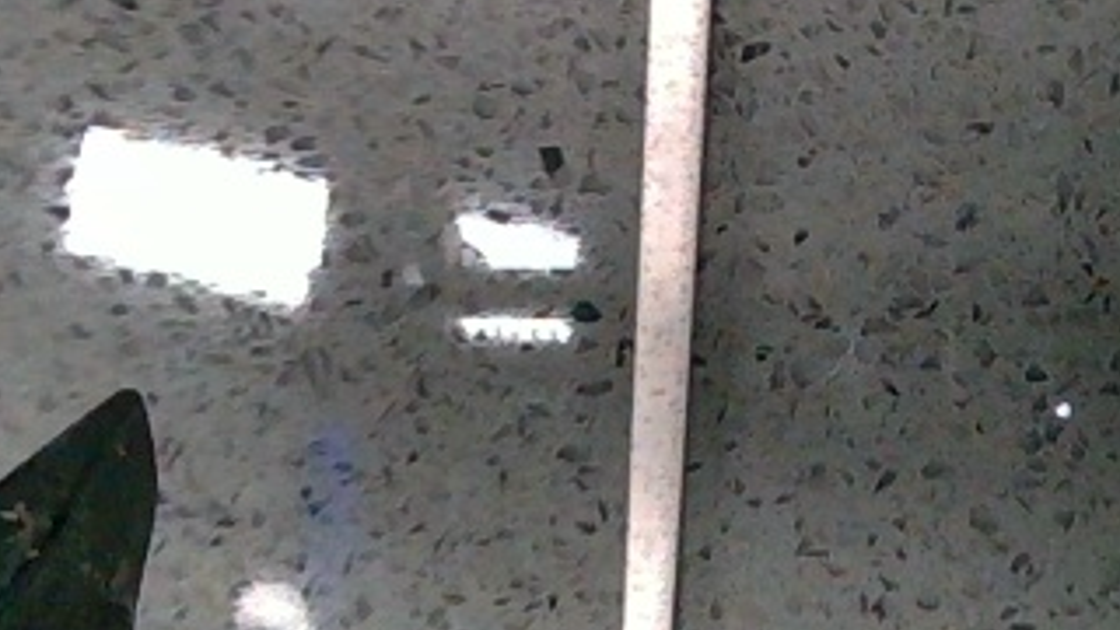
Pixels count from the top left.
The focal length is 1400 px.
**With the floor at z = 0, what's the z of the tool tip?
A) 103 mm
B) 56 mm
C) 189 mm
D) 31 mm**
B

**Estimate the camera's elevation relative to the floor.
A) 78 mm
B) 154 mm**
B

